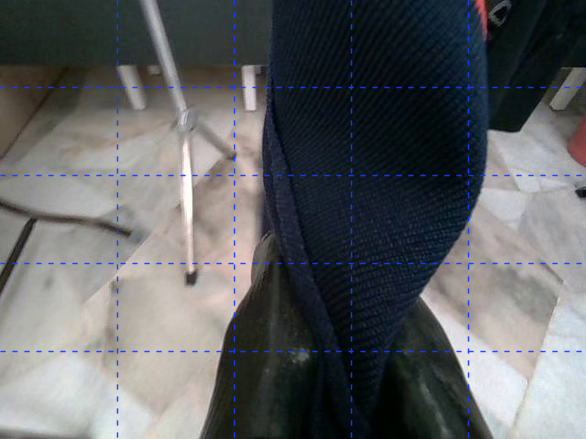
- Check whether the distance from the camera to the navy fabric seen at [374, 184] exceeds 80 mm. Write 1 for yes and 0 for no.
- 0
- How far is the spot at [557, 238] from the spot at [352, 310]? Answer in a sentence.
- Taking depth into account, the spot at [557, 238] and the spot at [352, 310] are 1130 mm apart.
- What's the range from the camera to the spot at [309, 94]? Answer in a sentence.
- The camera's distance to the spot at [309, 94] comes out to 65 mm.
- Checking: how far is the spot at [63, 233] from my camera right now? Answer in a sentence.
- Measured from the camera, the spot at [63, 233] is 920 mm away.
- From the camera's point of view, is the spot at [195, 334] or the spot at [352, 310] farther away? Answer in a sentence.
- In terms of distance to the camera, between the spot at [352, 310] and the spot at [195, 334] the larger belongs to the spot at [195, 334].
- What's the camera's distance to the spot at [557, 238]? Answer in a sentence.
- The distance between the lens and the spot at [557, 238] is 966 mm.
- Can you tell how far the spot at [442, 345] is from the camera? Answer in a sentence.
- The spot at [442, 345] has a depth from the camera of 60 mm.
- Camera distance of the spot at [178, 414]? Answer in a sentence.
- The picture puts the spot at [178, 414] at a depth of 681 mm.
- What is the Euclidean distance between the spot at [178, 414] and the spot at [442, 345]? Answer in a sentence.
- The real-world distance between the spot at [178, 414] and the spot at [442, 345] is approximately 751 mm.
